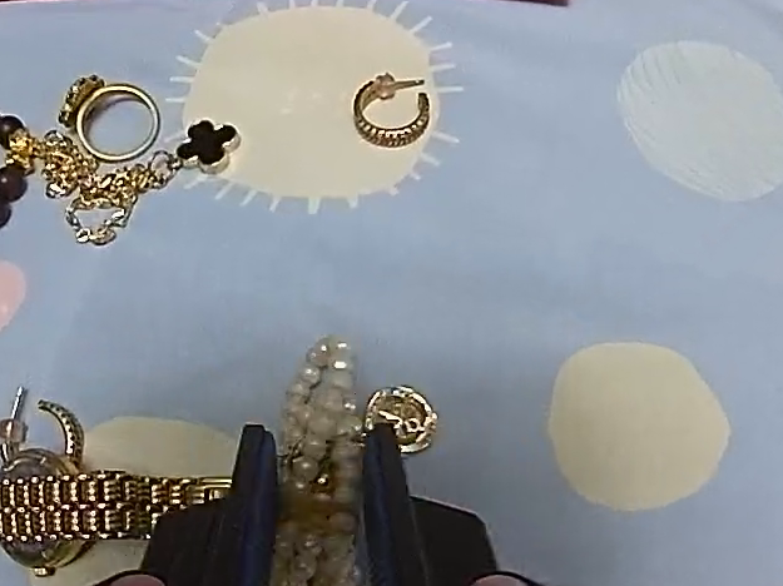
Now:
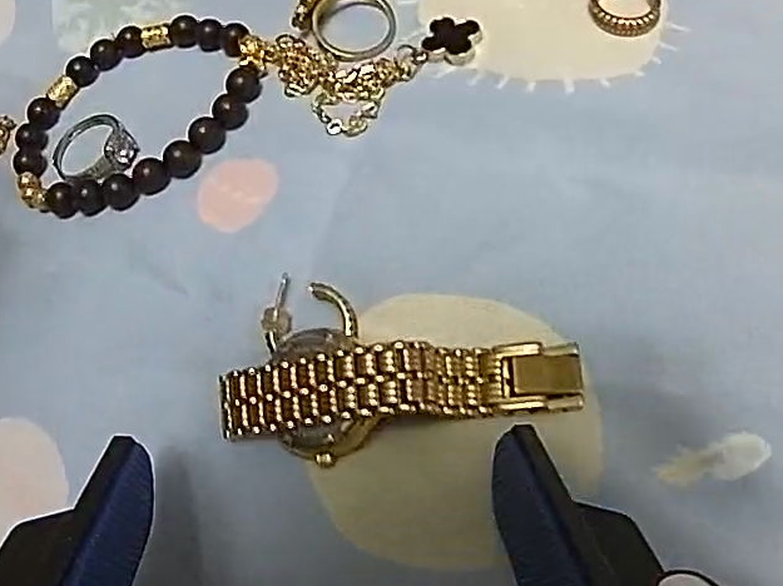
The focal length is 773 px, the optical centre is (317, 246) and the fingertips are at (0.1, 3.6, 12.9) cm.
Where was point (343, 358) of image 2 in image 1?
[52, 484]
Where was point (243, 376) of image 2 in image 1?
out of view
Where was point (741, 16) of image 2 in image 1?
[517, 126]
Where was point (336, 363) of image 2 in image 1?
[46, 488]
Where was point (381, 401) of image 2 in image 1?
[82, 528]
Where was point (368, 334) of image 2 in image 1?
[88, 455]
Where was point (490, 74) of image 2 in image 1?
[237, 187]
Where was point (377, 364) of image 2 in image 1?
[81, 493]
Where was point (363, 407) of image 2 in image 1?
[67, 532]
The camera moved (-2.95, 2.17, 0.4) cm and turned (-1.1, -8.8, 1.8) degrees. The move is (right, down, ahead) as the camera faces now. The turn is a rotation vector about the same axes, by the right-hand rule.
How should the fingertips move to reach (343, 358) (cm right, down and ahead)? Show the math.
Match in image 1: (52, 484)
Lens distortion: too large to triangulate
Depth ≈ 12.9 cm
Right of the camera = (x − centre x) × depth / focal length = (343 − 317) × 12.9 / 773 = 0.4 cm
Down from the camera = (y − centre y) × depth / focal length = (358 − 246) × 12.9 / 773 = 1.9 cm
From the fingertips = (right, down, depth) − fingertips = (0.4, 1.9, 12.9) − (0.1, 3.6, 12.9) = (0.3, -1.7, 0.0) cm
Between the fingers? maybe
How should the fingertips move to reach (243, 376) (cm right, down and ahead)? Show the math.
Match in image 1: out of view, so can't triangulate
Depth ≈ 13.6 cm
Right of the camera = (x − centre x) × depth / focal length = (243 − 317) × 13.6 / 773 = -1.3 cm
Down from the camera = (y − centre y) × depth / focal length = (376 − 246) × 13.6 / 773 = 2.3 cm
From the fingertips = (right, down, depth) − fingertips = (-1.3, 2.3, 13.6) − (0.1, 3.6, 12.9) = (-1.4, -1.3, 0.7) cm
Between the fingers? maybe
